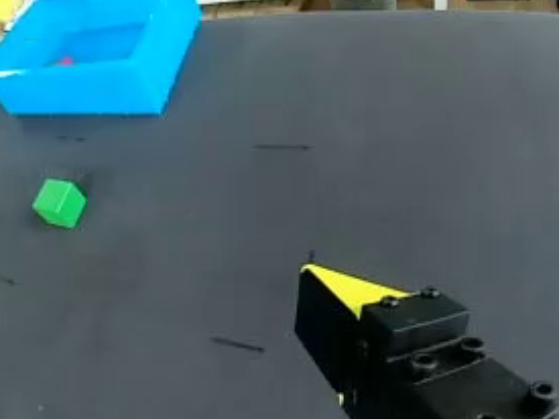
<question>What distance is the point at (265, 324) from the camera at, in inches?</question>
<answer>It's roughly 11.0in from the lens.</answer>
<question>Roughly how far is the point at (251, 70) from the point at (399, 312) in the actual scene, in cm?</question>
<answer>About 35.8cm, straight-line.</answer>
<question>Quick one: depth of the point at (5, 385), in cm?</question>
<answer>Looks like 27.0cm.</answer>
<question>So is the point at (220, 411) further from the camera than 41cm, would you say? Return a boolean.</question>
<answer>false</answer>
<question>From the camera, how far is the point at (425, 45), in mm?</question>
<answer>The camera is 378mm from the point at (425, 45).</answer>
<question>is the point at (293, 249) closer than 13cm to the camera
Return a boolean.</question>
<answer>false</answer>
